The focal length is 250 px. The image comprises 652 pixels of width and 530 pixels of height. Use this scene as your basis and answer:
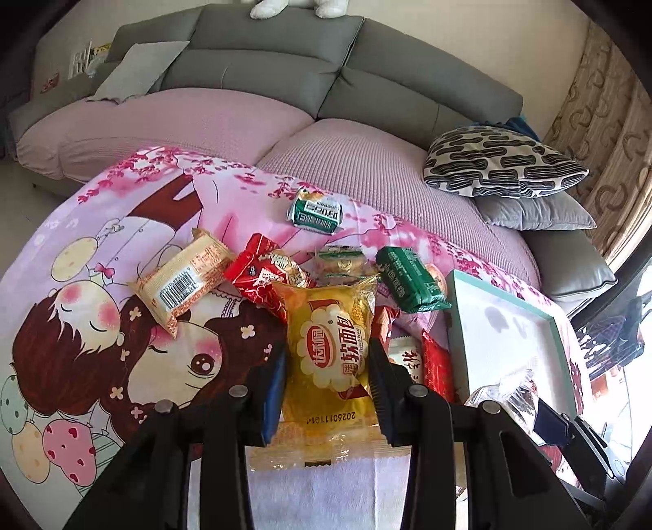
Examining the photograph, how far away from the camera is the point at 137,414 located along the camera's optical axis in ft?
0.432

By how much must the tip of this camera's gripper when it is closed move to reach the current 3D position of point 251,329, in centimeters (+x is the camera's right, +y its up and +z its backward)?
(-6.4, -0.7, -7.7)

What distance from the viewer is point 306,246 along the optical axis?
0.294 metres

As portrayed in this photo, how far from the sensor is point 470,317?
0.964ft

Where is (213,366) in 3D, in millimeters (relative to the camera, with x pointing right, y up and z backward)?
(-89, -69, -179)

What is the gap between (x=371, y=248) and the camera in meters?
0.322

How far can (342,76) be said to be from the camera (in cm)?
70.9

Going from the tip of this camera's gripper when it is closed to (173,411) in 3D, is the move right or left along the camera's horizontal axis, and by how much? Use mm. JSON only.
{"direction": "left", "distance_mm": 50}

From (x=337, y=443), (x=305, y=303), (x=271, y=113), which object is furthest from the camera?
(x=271, y=113)

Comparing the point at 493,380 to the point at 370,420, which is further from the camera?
the point at 493,380

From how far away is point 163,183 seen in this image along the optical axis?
0.275 metres

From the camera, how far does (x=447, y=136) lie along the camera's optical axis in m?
0.557

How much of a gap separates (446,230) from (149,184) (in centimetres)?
50.7

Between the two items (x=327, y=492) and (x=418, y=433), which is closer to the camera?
(x=418, y=433)

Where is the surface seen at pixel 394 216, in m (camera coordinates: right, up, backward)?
(0.117, 0.108, -0.399)

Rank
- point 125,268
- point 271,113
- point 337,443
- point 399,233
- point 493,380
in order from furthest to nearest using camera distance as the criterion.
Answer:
point 271,113
point 399,233
point 493,380
point 125,268
point 337,443

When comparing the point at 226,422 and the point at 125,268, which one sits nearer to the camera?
the point at 226,422

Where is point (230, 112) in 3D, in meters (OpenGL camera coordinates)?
(-0.264, 0.474, -0.551)

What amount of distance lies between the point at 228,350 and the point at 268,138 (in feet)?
1.716

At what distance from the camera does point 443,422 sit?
6.0 cm

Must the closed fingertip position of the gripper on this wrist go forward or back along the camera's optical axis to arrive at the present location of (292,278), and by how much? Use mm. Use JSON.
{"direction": "forward", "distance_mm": 78}

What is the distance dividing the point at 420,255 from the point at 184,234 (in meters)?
0.309

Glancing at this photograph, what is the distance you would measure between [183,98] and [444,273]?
2.995 feet

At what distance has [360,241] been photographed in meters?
0.324

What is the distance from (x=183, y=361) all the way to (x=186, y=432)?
13.2 cm

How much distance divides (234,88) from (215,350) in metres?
0.969

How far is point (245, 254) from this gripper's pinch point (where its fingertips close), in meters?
0.112
